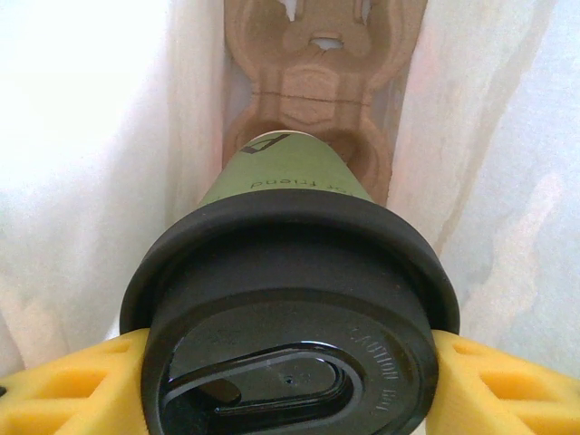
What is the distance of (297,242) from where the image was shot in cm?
7.1

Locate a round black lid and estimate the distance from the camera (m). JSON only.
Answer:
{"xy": [290, 299], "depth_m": 0.063}

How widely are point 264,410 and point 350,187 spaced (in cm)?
6.2

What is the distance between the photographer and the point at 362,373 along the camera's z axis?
0.075 metres

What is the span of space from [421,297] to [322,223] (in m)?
0.034

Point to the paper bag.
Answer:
(100, 136)

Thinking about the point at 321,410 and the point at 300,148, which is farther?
the point at 300,148

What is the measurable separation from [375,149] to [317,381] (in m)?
0.172

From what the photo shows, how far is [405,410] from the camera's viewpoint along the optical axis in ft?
0.264

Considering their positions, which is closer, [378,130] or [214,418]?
[214,418]

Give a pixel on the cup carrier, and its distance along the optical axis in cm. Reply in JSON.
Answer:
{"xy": [317, 82], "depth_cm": 21.1}

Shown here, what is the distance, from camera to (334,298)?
6.4cm

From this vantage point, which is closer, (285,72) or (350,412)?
(350,412)

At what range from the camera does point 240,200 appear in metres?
0.075

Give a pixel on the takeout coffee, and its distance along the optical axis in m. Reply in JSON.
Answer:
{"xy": [285, 181], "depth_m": 0.090}

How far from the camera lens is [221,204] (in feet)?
0.248

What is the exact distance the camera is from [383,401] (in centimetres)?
7.9

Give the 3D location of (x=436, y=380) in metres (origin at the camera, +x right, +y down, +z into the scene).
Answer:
(0.035, 0.037, 0.081)

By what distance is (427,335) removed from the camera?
70 mm

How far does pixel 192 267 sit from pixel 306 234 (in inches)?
0.97

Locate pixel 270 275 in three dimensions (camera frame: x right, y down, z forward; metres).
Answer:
(-0.003, 0.010, 0.065)
